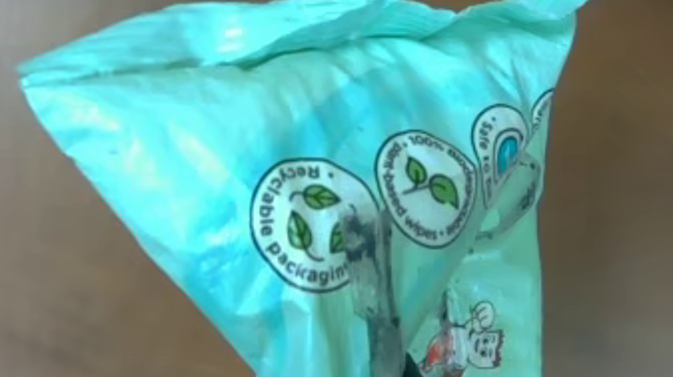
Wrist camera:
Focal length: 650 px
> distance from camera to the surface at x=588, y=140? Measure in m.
0.190 meters.
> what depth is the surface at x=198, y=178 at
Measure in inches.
3.0 inches.
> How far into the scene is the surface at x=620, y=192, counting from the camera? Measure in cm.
19.2 centimeters.
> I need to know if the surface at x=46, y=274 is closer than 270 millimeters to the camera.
Yes.
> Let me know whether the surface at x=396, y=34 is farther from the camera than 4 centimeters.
Yes.
